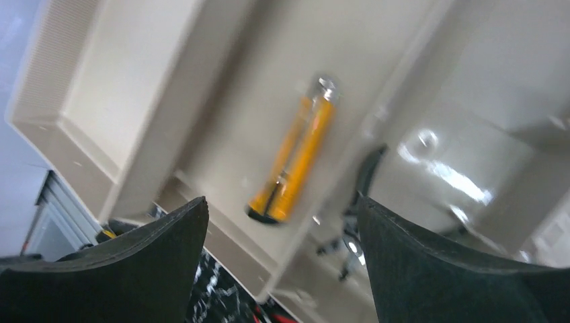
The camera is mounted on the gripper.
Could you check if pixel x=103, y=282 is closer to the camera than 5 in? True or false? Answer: True.
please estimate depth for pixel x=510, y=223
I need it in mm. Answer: 257 mm.
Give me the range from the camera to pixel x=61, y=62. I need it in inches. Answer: 11.0 in.
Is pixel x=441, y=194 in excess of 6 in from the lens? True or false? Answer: True.
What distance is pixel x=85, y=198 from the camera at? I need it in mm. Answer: 238 mm.
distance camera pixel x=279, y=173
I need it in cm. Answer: 26.5 cm.
